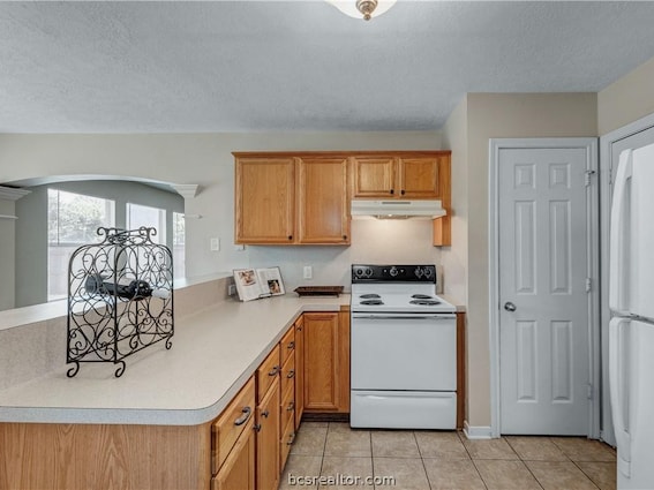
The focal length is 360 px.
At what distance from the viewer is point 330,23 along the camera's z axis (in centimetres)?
172

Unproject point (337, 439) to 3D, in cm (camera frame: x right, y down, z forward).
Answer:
(7, 134, 244)

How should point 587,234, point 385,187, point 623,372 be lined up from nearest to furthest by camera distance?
point 623,372 → point 587,234 → point 385,187

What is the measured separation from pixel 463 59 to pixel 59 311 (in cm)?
234

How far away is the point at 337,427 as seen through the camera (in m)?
2.62

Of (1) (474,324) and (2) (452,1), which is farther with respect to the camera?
(1) (474,324)

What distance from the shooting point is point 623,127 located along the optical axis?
2157mm

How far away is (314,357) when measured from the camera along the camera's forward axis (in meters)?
2.68

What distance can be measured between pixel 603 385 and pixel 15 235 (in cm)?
555

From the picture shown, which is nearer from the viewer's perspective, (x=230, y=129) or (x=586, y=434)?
(x=586, y=434)

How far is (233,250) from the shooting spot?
11.4 ft

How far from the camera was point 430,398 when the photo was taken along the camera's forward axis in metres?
2.49

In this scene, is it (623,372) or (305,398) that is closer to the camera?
(623,372)

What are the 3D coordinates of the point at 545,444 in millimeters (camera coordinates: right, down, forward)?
(1460, 1335, 2322)

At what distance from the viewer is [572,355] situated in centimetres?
238

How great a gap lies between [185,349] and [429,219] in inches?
96.6

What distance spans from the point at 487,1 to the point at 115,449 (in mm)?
2168

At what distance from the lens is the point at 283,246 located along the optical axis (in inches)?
132

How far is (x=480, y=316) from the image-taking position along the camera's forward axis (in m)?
2.45

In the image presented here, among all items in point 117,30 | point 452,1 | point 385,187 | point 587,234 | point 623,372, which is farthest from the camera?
point 385,187

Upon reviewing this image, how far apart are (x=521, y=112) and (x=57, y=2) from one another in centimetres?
271

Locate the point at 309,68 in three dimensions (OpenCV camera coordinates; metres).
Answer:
(-0.10, -1.07, 2.17)

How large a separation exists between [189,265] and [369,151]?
6.59 feet
